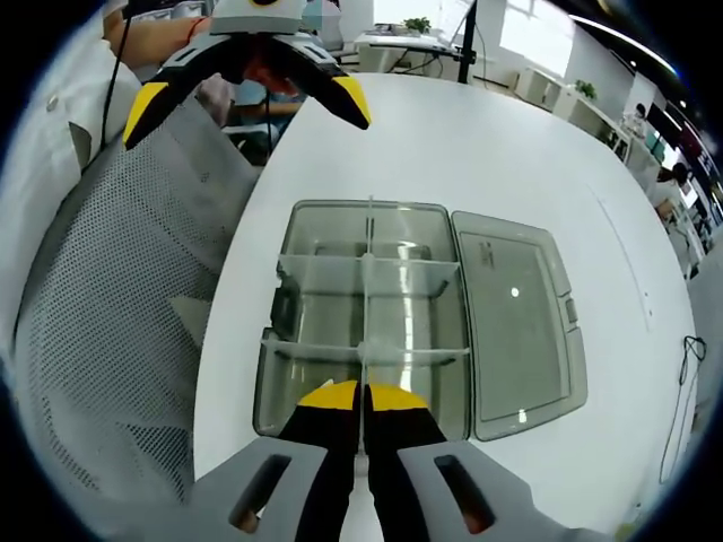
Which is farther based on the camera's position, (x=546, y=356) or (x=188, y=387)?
(x=188, y=387)

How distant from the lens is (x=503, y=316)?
14.7 centimetres

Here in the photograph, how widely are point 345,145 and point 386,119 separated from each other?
0.11m

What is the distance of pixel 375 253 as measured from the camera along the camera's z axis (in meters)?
0.20

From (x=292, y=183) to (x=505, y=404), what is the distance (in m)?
0.29

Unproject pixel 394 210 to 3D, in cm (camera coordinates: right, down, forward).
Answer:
(2.4, -4.8, 16.9)

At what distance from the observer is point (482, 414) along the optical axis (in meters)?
0.11

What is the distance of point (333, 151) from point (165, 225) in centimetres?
21.9

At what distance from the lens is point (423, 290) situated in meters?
0.17

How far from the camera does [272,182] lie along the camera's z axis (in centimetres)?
25.2

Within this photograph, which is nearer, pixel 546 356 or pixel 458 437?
pixel 458 437

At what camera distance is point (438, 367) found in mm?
151

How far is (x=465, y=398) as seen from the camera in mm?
110

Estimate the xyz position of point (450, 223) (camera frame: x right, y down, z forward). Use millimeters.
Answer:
(64, -39, 163)

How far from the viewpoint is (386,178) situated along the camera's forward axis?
0.25 m

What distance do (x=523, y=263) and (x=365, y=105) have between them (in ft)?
0.57

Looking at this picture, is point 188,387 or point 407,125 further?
point 407,125

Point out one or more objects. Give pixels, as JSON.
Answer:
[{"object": "thin clear divider", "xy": [371, 294]}]
